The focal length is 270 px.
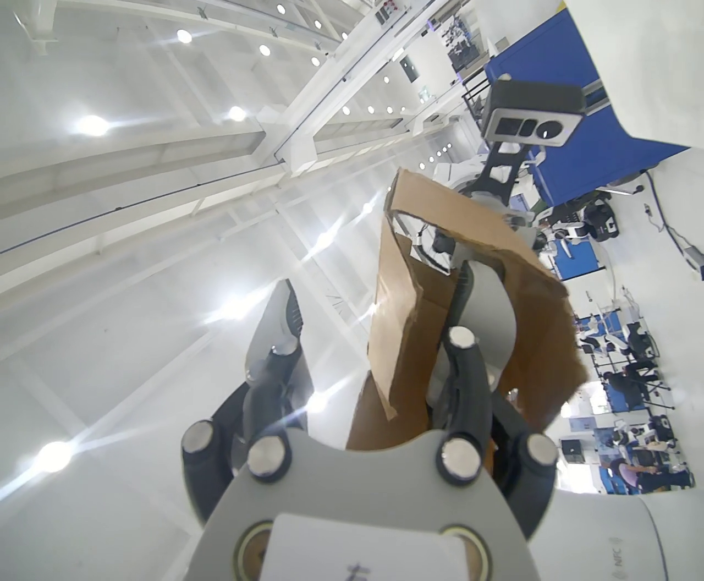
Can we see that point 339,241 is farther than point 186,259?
Yes

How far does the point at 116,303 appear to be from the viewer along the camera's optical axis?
2750mm

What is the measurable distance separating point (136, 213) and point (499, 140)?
3.650 m

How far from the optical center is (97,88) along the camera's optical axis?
2550 mm

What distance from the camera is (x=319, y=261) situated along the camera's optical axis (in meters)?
4.587

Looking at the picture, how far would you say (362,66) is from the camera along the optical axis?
4127 millimetres

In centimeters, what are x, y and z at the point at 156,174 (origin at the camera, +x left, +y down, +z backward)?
(256.2, -128.8, -309.7)

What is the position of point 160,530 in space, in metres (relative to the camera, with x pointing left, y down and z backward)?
(2.077, 2.556, -2.375)

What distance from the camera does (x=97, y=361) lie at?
99.16 inches

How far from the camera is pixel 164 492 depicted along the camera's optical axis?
2.512 metres

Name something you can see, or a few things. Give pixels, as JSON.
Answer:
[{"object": "carton", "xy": [395, 307]}]

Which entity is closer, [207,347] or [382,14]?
[207,347]

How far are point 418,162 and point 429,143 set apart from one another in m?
0.738

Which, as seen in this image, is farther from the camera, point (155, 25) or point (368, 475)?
point (155, 25)

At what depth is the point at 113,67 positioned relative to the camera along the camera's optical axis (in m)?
2.680

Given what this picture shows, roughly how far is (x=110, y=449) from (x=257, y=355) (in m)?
3.778

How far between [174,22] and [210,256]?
3.265m

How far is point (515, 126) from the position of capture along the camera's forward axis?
197mm
